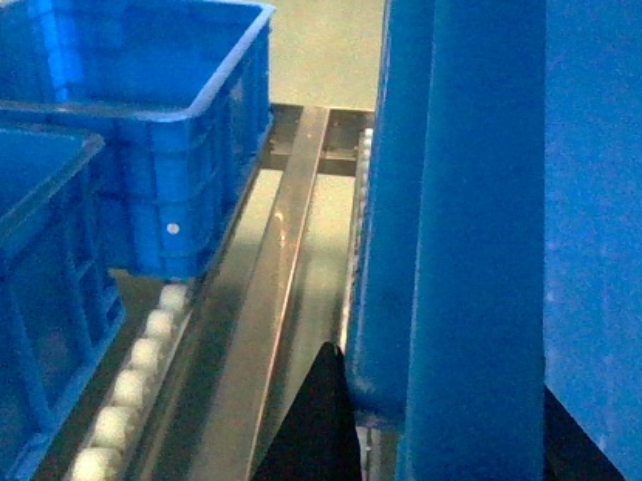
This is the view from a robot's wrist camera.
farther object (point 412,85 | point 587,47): point 587,47
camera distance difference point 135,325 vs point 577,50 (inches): 13
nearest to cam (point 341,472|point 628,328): point 341,472
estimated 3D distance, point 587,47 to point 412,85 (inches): 8
